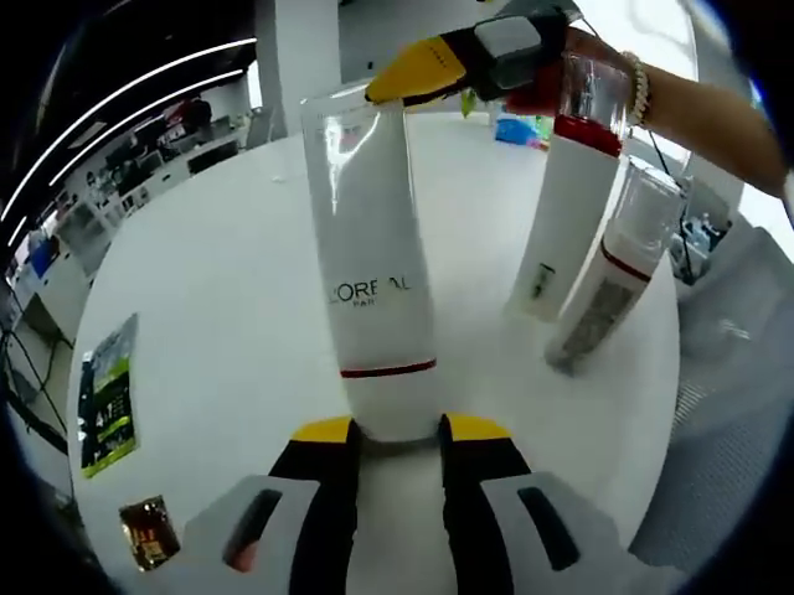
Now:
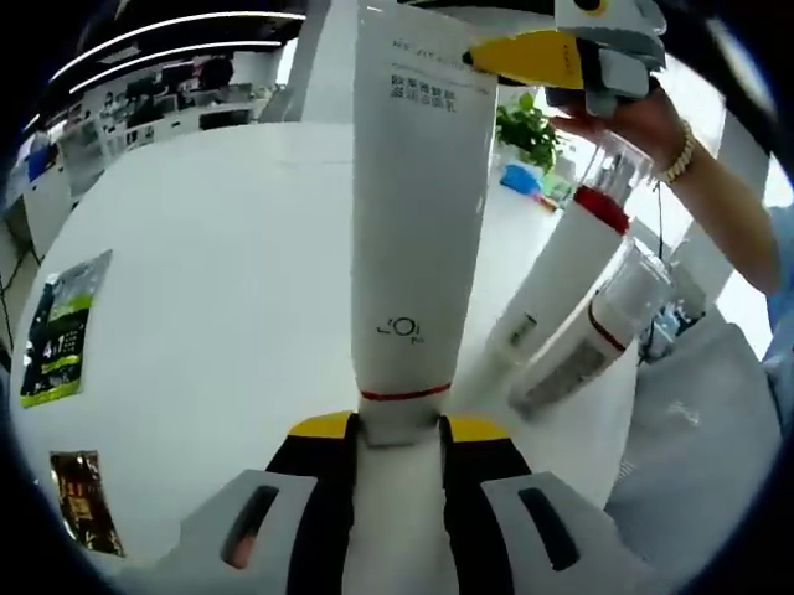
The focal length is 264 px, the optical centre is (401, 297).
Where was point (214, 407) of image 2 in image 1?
[254, 426]
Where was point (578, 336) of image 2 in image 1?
[598, 275]
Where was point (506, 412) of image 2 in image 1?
[545, 371]
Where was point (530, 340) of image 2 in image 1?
[554, 289]
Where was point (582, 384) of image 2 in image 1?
[614, 326]
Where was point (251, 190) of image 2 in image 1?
[251, 216]
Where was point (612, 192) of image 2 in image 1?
[593, 114]
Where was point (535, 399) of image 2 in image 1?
[571, 352]
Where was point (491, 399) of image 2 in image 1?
[526, 361]
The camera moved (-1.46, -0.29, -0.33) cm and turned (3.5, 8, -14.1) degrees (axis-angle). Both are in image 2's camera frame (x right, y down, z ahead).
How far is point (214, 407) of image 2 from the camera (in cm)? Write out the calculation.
In image 1: (254, 426)
Lens distortion: too large to triangulate
Estimated depth ≈ 10.1 cm
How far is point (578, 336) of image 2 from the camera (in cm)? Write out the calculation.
In image 1: (598, 275)
Lens distortion: too large to triangulate
Estimated depth ≈ 10.5 cm
